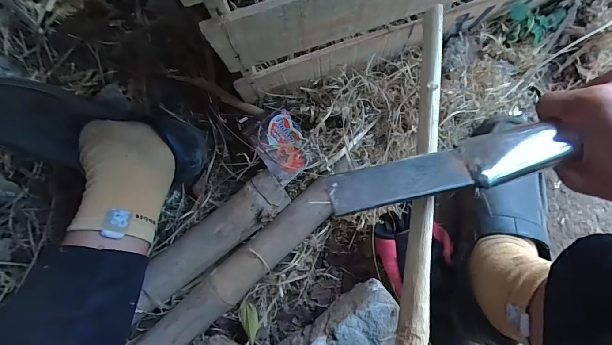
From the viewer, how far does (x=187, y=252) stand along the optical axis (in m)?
0.420

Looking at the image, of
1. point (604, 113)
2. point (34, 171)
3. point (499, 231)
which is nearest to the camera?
point (604, 113)

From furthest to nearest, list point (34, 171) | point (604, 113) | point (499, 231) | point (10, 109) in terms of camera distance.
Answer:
point (34, 171), point (10, 109), point (499, 231), point (604, 113)

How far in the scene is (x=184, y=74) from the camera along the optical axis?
479 mm

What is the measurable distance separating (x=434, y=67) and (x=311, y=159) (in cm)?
22.5

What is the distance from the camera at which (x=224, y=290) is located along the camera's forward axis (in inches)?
16.34

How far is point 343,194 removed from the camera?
222mm

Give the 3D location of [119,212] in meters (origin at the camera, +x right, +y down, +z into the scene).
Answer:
(-0.197, 0.042, 0.363)

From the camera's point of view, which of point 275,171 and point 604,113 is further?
point 275,171

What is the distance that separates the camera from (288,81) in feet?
1.408

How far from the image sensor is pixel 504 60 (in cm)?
44.9

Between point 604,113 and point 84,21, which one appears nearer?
point 604,113

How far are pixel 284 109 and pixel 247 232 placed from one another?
0.165 meters

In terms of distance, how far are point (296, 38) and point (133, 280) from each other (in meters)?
0.303

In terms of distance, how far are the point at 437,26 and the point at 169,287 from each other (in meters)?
0.398

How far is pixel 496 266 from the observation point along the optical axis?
335 millimetres

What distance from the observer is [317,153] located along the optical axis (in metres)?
0.443

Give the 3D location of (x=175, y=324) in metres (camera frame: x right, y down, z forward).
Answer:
(-0.157, 0.184, 0.414)

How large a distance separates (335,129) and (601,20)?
36.3cm

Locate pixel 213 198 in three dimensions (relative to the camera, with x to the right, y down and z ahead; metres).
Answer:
(-0.129, 0.036, 0.476)

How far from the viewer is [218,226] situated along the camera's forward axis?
1.374ft

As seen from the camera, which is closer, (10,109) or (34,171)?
(10,109)
